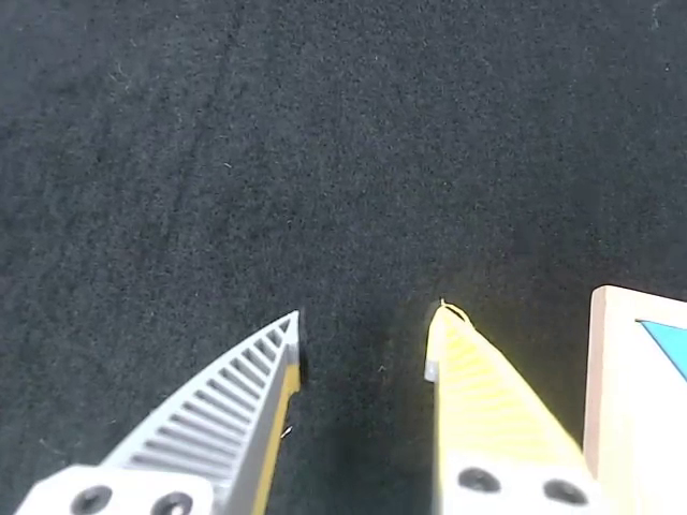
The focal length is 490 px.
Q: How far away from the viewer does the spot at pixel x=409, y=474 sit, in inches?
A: 6 in
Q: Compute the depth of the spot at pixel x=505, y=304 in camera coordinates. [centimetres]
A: 17 cm
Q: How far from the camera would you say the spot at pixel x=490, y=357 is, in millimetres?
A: 109 mm
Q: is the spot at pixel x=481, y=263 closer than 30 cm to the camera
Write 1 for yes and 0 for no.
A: 1
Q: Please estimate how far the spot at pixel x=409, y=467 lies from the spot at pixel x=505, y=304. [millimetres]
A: 63 mm
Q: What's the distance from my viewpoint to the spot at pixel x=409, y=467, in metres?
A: 0.15 m
